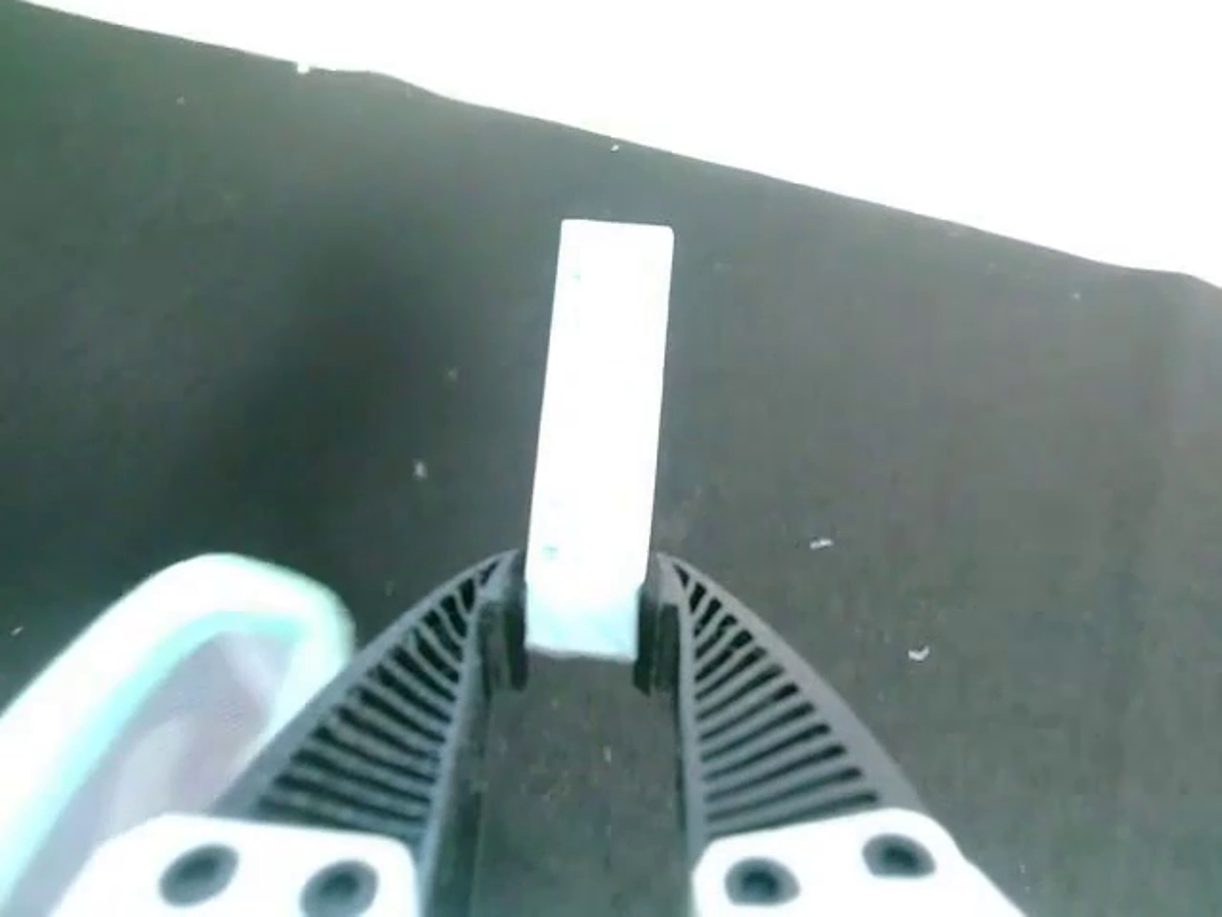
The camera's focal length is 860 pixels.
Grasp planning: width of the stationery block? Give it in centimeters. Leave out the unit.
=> 1.9
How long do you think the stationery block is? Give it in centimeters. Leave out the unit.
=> 7.1
